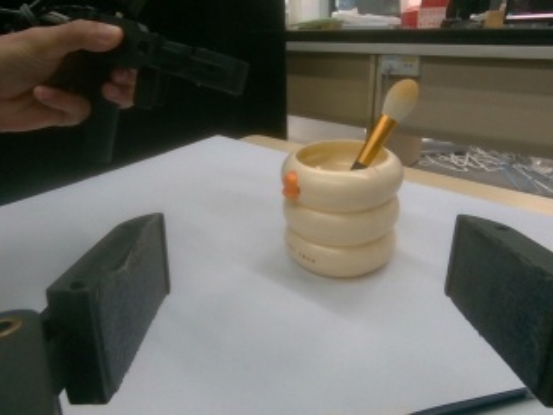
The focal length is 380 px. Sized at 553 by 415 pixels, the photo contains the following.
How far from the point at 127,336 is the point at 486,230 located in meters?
0.08

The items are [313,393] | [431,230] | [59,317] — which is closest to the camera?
[59,317]

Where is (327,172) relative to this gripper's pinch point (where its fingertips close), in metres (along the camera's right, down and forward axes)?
(0.032, -0.034, 0.181)

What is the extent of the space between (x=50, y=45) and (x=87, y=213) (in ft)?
0.83

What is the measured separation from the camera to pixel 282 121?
1.39 meters

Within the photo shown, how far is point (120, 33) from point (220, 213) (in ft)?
0.78

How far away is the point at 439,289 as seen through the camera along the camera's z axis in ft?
1.03

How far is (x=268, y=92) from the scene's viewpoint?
4.260ft

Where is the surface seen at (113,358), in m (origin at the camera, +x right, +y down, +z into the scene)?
(-0.030, 0.028, 0.069)

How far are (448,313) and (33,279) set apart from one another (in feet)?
1.22

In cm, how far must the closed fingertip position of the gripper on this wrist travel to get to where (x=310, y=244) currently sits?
21.6

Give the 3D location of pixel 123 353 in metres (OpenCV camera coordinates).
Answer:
(-0.030, 0.029, 0.073)

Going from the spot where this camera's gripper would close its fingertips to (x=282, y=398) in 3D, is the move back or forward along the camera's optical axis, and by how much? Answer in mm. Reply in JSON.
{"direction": "forward", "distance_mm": 121}

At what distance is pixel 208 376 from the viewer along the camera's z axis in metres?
0.25

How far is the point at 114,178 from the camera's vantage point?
56.3 centimetres

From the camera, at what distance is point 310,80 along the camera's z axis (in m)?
1.97

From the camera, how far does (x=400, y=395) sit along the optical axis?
0.23 m

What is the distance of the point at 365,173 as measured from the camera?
0.951ft

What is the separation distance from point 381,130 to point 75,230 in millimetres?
356

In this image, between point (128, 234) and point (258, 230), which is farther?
point (258, 230)

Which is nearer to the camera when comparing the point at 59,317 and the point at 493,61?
the point at 59,317

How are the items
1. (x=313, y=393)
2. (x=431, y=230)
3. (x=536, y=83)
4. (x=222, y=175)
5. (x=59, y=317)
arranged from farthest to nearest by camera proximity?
(x=536, y=83) → (x=222, y=175) → (x=431, y=230) → (x=313, y=393) → (x=59, y=317)

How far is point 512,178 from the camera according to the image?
6.895 ft

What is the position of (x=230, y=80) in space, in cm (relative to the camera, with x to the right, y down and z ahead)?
(-3.4, -9.5, 27.9)

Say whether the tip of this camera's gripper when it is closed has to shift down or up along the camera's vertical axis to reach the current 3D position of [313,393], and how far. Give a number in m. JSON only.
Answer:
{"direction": "down", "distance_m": 0.110}

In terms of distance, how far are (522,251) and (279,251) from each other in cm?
30.6

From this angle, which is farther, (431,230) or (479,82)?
(479,82)
